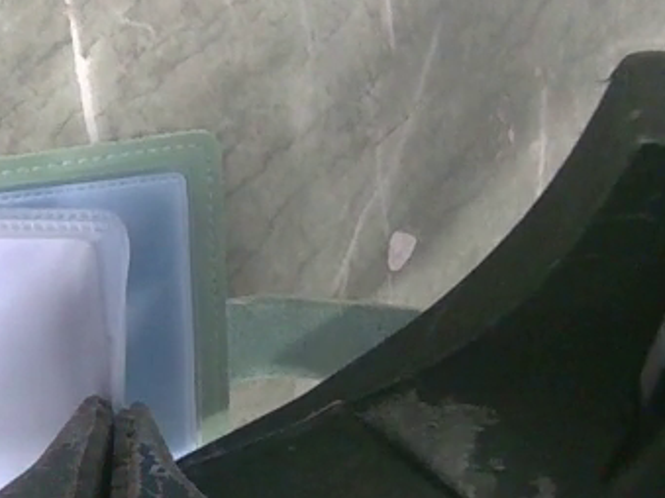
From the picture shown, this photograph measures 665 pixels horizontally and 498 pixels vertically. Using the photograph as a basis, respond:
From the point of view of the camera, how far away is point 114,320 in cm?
17.8

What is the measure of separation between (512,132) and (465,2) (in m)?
0.038

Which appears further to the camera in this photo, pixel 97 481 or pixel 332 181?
pixel 332 181

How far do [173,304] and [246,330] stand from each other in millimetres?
22

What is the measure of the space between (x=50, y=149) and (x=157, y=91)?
0.027m

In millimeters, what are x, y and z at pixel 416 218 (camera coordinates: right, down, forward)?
(20, -7, 227)

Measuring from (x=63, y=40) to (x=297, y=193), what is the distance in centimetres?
6.6

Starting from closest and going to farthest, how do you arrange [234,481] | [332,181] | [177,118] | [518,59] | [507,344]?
[507,344], [234,481], [177,118], [332,181], [518,59]

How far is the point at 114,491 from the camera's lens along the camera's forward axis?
0.321ft

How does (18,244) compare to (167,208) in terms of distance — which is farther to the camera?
(167,208)

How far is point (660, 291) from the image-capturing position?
12.2 cm

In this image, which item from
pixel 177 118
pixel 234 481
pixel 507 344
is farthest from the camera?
pixel 177 118

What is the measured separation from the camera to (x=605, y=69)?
25.3cm

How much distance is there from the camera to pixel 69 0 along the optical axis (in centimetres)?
16.4

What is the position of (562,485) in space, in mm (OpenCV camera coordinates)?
(37, 40, 150)

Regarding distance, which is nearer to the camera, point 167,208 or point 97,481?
point 97,481

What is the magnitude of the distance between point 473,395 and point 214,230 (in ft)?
0.256

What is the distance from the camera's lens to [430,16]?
215 millimetres

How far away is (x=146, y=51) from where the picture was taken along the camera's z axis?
0.175 meters

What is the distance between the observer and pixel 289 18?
0.193 metres

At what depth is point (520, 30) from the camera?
0.764 feet

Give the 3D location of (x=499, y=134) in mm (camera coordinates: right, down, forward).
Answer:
(41, -29, 237)
